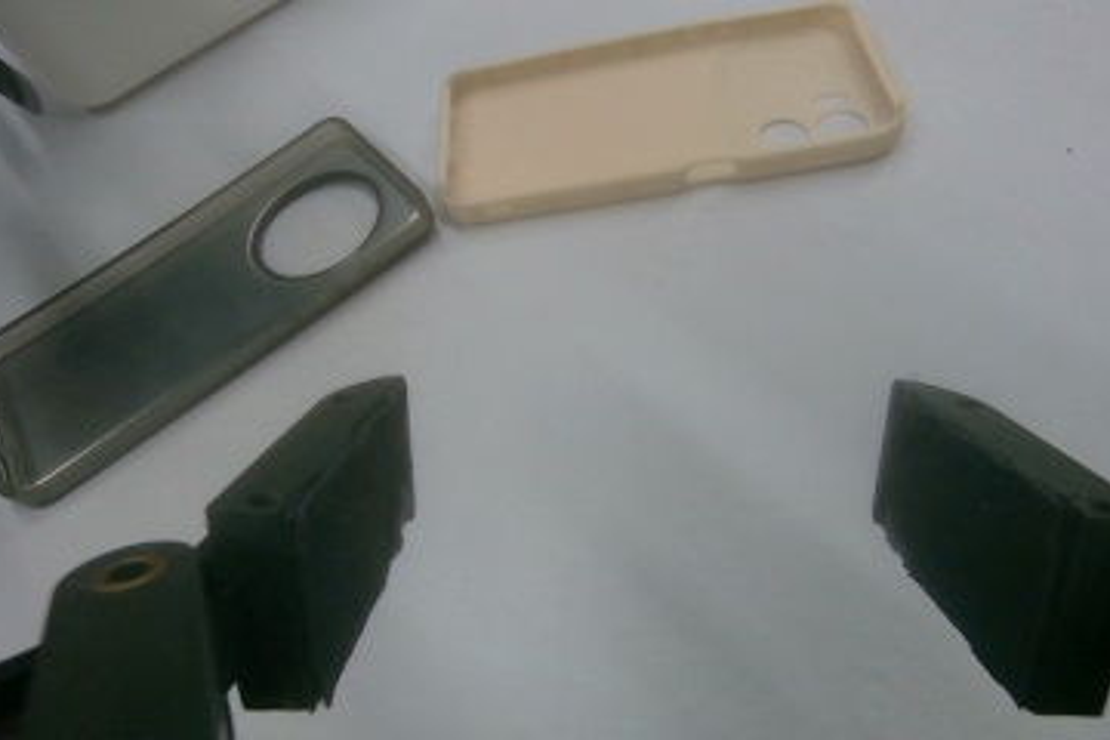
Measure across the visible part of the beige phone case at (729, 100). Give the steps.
Physical span ≈ 17.2 cm
Opposite edges: (443, 148), (891, 74)
Span in the image = √((891 - 443)² + (148 - 74)²) = 454 px
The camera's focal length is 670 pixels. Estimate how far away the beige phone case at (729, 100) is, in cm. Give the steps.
Distance from the camera = focal length · physical span / span in the image = 670 · 17.2 / 454 = 25.4 cm
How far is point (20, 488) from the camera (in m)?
0.21
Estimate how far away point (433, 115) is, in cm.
28.2
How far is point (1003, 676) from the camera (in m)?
0.07
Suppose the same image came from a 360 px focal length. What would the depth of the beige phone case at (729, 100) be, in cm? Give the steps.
Distance from the camera = focal length · physical span / span in the image = 360 · 17.2 / 454 = 13.6 cm
